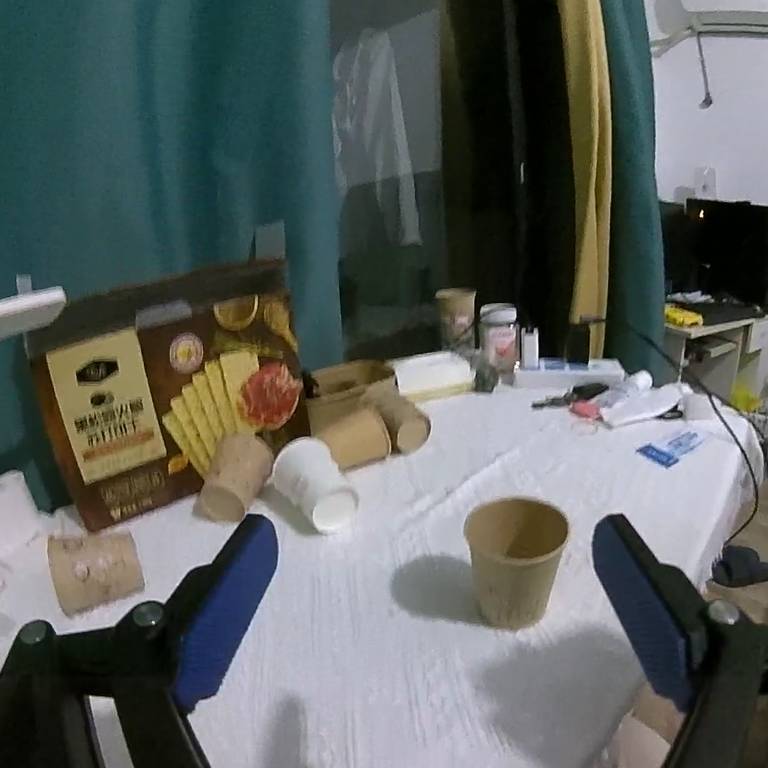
the white cup at x=306, y=473 actual length ... 10 cm
the white cup at x=306, y=473 width ... 6 cm
closest between the white cup at x=306, y=473 and the cloth at x=582, y=24 ... the white cup
